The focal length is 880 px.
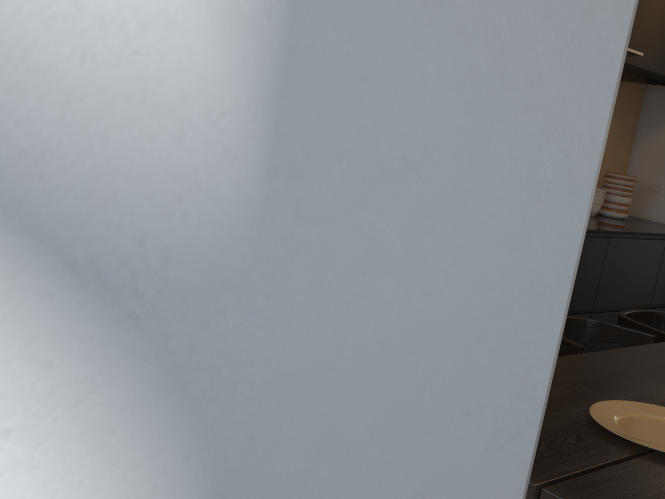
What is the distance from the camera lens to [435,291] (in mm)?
239

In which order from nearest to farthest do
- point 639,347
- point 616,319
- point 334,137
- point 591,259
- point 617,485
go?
point 334,137 → point 617,485 → point 639,347 → point 591,259 → point 616,319

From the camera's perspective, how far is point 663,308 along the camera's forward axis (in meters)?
5.07

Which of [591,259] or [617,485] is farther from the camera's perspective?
[591,259]

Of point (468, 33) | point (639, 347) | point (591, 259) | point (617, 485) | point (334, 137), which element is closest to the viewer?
point (334, 137)

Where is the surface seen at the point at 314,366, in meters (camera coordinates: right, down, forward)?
(0.00, 0.03, 0.22)

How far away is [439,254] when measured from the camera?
9.3 inches

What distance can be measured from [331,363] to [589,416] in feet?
6.30

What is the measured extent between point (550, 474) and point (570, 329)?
5.41 feet

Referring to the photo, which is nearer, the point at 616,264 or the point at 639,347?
the point at 639,347

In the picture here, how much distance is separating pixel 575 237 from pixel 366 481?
0.34 feet

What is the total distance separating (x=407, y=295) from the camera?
0.23m

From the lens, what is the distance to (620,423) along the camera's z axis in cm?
199

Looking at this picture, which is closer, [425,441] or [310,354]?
[310,354]

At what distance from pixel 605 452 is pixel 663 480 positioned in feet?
0.46

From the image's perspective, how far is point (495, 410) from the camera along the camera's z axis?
0.27m

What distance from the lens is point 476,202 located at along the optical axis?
24cm

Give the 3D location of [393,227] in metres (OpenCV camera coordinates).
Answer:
(0.02, -0.01, 0.22)

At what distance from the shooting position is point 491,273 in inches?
10.0

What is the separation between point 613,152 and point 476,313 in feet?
18.6

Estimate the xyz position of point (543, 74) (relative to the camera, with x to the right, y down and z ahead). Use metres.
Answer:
(0.06, -0.05, 0.25)

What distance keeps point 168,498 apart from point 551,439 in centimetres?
172

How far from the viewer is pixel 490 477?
28 centimetres
